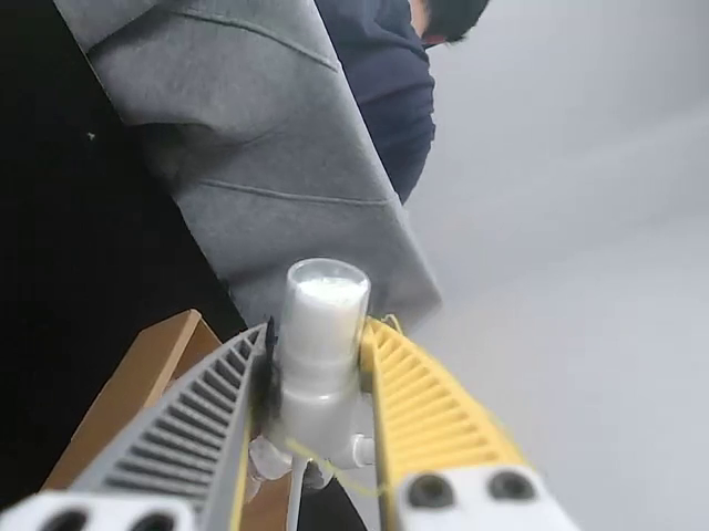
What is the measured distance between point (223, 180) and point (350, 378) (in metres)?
0.375

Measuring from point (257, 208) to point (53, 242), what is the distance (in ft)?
0.582

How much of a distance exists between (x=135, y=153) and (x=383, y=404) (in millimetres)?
440

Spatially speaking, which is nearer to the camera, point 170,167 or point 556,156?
point 170,167

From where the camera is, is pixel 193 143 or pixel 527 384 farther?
pixel 527 384

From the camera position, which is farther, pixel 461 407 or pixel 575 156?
pixel 575 156

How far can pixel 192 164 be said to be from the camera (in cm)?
47.4

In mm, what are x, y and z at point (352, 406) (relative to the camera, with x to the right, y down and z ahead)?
(3, 37, 128)

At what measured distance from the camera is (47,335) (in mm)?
302

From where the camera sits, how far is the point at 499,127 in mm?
2047

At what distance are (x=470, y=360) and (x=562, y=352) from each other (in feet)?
0.834

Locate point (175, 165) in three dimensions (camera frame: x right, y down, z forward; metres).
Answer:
(-0.159, -0.091, 0.480)

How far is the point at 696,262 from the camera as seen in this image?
1.394 metres

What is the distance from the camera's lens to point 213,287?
1.648ft

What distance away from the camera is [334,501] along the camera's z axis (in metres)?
0.569

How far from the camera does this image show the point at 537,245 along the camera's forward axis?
1.824 m

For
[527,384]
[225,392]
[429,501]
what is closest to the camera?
[429,501]

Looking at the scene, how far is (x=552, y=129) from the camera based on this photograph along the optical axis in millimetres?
2013

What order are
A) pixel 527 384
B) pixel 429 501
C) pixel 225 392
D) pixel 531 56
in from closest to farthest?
pixel 429 501
pixel 225 392
pixel 527 384
pixel 531 56

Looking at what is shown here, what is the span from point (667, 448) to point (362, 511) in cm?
65.8

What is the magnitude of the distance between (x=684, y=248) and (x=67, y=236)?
1.633 metres

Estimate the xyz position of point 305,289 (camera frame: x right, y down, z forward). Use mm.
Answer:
(-9, 7, 117)

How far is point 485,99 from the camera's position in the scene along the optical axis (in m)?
2.013
